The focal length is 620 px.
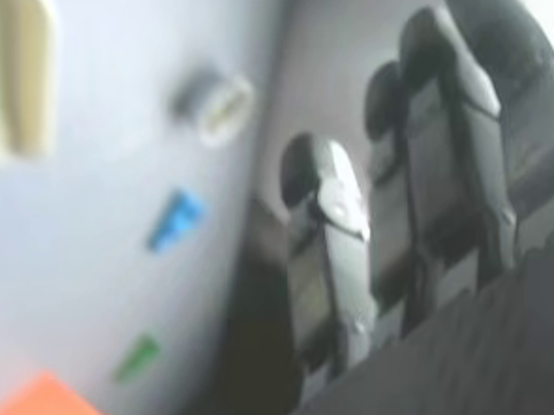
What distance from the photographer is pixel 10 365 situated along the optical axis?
40.0cm

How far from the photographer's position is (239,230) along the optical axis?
1.913 feet

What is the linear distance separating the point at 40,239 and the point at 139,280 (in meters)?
0.140

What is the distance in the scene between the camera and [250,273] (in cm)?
70.1

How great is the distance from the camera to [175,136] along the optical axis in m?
0.387

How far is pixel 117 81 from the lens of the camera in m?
0.314

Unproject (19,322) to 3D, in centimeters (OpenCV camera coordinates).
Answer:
(-14.3, 6.5, 37.9)

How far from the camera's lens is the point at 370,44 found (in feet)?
1.238

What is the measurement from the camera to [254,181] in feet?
1.760

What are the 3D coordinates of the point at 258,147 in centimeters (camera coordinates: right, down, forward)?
(-1.4, -4.7, 49.8)

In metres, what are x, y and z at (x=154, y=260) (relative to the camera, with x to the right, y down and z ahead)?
(-0.087, 0.039, 0.476)

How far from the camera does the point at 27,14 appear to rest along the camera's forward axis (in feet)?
0.815

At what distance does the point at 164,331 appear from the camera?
1.928 feet
